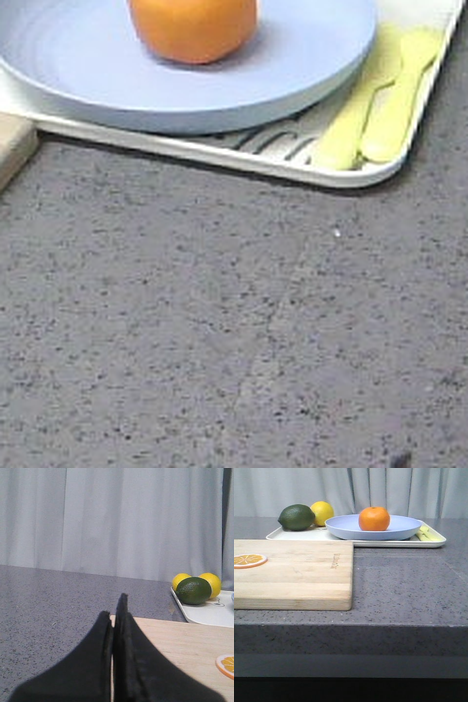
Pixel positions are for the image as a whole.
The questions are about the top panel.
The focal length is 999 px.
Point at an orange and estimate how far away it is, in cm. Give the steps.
Location: (190, 0)
Endpoints: (129, 2), (257, 2)
Span in the image = 257 − 129 = 128 px
Physical span ≈ 7.1 cm
Distance from the camera = focal length × physical span ÷ span in the image = 999 × 7.1 ÷ 128 = 55.4 cm
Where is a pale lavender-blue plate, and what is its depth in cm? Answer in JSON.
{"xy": [310, 39], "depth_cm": 61.2}
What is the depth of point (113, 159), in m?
0.528
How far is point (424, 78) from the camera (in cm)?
59.6
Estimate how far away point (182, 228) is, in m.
0.487
